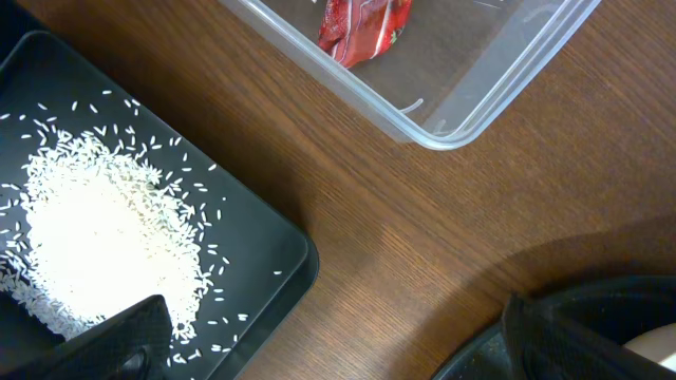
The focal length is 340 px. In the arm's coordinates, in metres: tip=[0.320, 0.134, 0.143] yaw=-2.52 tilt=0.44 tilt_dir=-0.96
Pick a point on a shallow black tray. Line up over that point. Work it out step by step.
Shallow black tray: pixel (48, 75)
Going straight down, the gripper lands at: (336, 233)
Offset right in the image ≈ -0.200 m
Offset up in the image ≈ 0.109 m
Image right, in the arm's axes = (cos(yaw), sin(yaw)) = (cos(-2.52), sin(-2.52)) = (-0.813, -0.582)
Image up, in the arm's axes = (-sin(yaw), cos(yaw)) = (0.582, -0.813)
Move = offset right × image right + offset up × image up = -0.200 × (-0.813, -0.582) + 0.109 × (0.582, -0.813) = (0.226, 0.028) m
Goal = tip + move = (0.320, 0.134) + (0.226, 0.028) = (0.546, 0.162) m
Length of the move = √(0.226² + 0.028²) = 0.228 m
Lined up already (within 0.02 m)? 0.228 ≥ 0.02, so no
